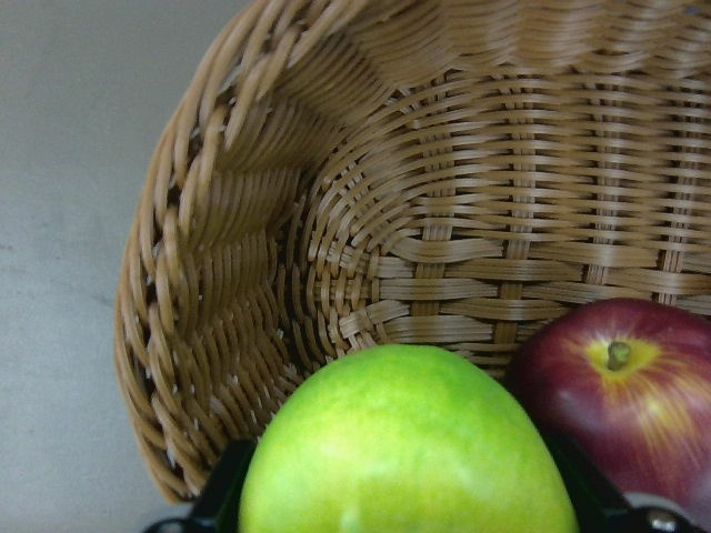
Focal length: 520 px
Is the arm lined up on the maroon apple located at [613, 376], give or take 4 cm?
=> no
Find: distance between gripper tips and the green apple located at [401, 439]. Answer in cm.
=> ~4.7 cm
